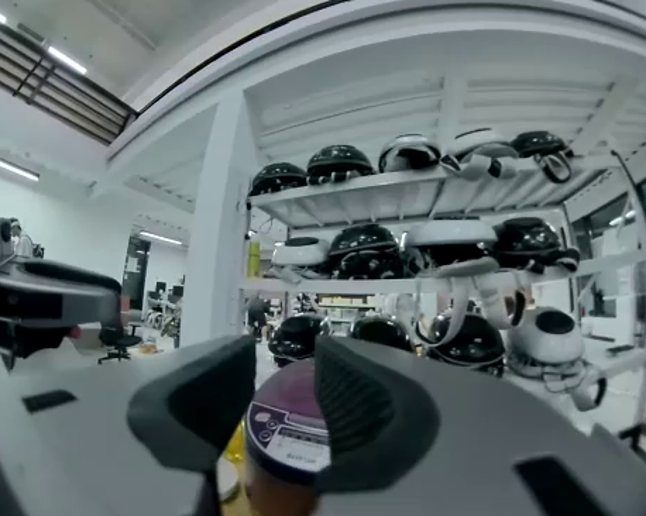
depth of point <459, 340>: 76.1 centimetres
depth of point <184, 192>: 283.8 centimetres
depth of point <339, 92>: 140.6 centimetres
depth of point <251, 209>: 100.4 centimetres
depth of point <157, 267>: 484.0 centimetres
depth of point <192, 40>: 199.3 centimetres
